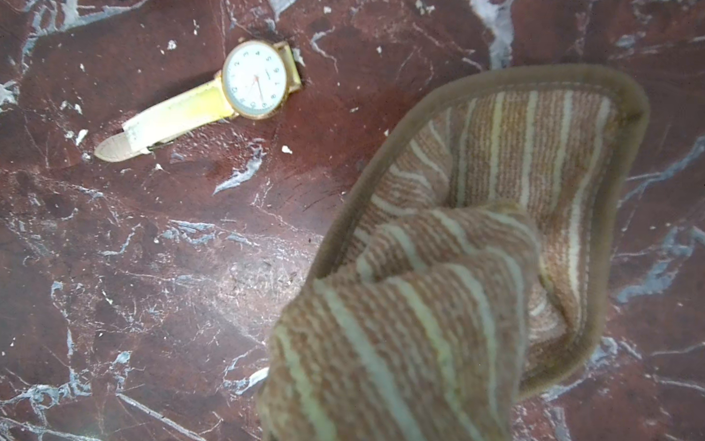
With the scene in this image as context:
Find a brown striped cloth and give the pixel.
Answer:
(452,277)

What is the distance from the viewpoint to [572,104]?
5.54 inches

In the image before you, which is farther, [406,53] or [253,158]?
[253,158]

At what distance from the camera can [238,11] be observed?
0.14 meters

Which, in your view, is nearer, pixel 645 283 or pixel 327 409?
pixel 327 409

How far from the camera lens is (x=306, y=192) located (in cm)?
16.3

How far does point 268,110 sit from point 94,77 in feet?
0.35

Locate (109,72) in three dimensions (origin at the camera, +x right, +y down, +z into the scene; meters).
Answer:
(-0.130, -0.074, 0.158)

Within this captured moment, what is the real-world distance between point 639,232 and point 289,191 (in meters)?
0.15

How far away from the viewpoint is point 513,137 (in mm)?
144

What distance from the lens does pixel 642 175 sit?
14.5cm

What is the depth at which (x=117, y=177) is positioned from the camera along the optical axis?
0.17 metres

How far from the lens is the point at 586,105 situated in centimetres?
14.0

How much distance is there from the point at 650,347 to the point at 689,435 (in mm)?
48

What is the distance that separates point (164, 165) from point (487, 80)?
164 mm

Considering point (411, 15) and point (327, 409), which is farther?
point (411, 15)

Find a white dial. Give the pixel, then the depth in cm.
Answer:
(254, 79), 14.1 cm

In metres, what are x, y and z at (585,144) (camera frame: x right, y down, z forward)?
(0.093, -0.029, 0.142)

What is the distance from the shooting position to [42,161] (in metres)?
0.18
